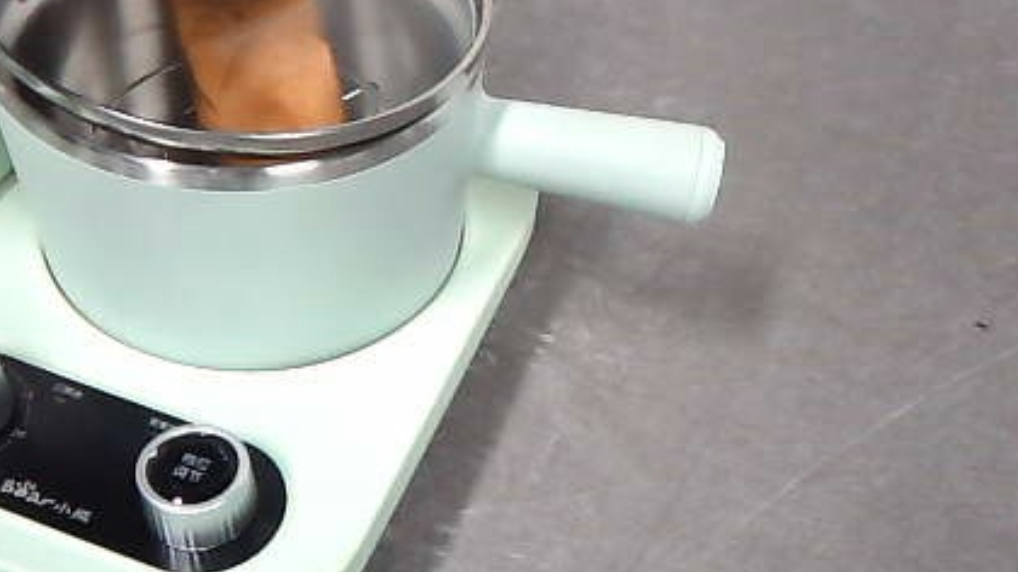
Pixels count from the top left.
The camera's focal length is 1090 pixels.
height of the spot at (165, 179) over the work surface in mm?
136 millimetres
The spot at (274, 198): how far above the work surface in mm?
130 millimetres
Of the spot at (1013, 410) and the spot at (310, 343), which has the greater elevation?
the spot at (310, 343)
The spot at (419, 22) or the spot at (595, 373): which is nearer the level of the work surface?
the spot at (595, 373)
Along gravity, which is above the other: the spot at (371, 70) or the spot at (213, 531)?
the spot at (371, 70)
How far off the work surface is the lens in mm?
341 millimetres
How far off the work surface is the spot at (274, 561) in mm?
54 millimetres
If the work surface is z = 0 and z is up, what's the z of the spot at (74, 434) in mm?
56 millimetres
